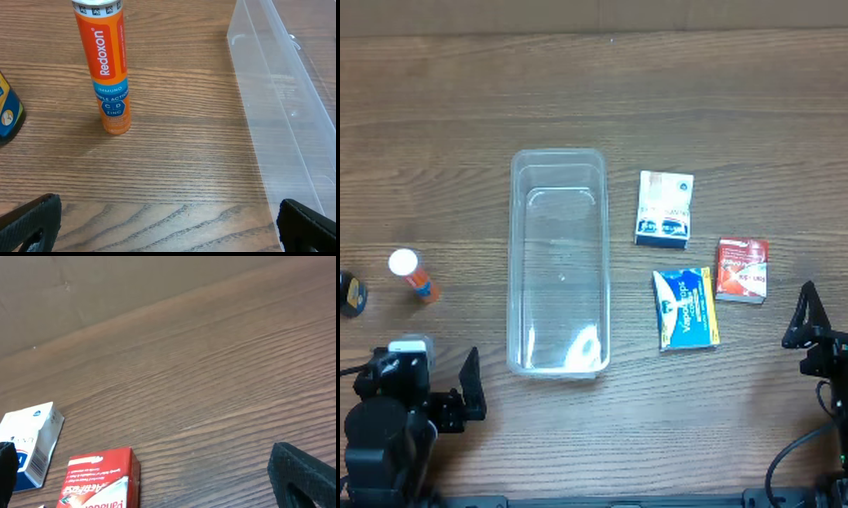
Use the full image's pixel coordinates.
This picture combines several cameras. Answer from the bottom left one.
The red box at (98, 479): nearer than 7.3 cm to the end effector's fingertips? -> no
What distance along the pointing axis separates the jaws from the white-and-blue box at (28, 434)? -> 18.0 cm along the approach axis.
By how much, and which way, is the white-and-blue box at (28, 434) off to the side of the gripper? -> 13.6 cm left to line up with the white-and-blue box at (28, 434).
